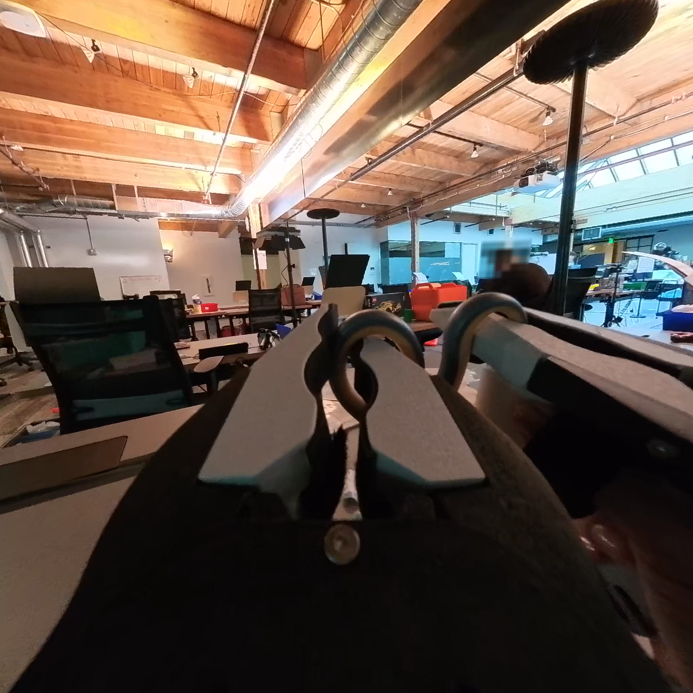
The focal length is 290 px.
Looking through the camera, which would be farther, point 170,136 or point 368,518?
point 170,136

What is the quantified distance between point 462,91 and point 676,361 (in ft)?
16.796

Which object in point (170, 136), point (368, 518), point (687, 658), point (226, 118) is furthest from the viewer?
point (170, 136)

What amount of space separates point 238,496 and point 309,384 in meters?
0.039

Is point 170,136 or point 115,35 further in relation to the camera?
point 170,136

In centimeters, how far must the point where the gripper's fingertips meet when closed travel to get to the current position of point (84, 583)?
12.5

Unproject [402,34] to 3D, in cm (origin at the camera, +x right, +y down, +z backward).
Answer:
(43.7, -241.3, -224.9)

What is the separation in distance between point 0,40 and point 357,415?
5.085 meters

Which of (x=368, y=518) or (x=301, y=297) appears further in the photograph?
(x=301, y=297)

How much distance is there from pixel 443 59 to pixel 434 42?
0.179 metres

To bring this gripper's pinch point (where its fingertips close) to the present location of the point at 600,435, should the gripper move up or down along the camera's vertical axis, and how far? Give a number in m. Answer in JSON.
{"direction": "down", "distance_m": 0.044}

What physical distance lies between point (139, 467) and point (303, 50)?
4.209 m

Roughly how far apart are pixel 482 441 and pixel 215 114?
5072 mm

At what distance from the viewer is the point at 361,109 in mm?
3128

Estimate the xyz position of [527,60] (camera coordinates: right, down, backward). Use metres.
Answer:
(0.764, -1.205, -1.225)

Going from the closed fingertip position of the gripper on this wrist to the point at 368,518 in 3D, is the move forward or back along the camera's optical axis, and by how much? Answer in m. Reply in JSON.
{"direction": "forward", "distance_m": 0.084}

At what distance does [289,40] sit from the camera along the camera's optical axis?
292.5 centimetres

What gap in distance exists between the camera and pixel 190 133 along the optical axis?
449.0cm

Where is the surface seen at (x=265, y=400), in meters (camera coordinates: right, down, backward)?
(-0.024, 0.016, -0.085)

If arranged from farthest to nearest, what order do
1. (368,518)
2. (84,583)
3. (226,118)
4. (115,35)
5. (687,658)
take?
(226,118)
(115,35)
(368,518)
(687,658)
(84,583)

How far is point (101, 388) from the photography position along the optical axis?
1.096 metres

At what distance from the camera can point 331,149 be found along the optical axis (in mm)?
3782

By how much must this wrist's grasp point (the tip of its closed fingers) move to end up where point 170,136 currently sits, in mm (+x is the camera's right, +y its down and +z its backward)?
(-2732, -3238, -4363)

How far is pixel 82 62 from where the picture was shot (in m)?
3.046

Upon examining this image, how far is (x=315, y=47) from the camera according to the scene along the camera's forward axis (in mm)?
3027

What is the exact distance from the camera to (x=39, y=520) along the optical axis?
27.7cm

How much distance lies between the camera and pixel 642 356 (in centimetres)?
11.0
